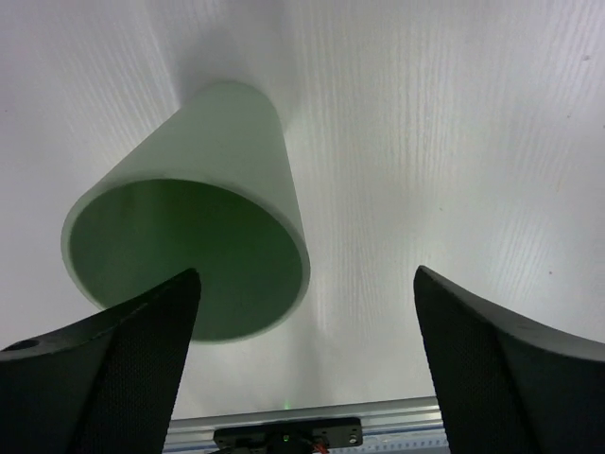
Operator: Lateral offset, tool tip to the mint green cup seen at (189, 255) in centimeters?
Robot: left by 5.7
Operator: how far do I still have to push forward to be even with the mint green cup seen at (189, 255)
(in centimeters) Digits only.
Robot: 2.6
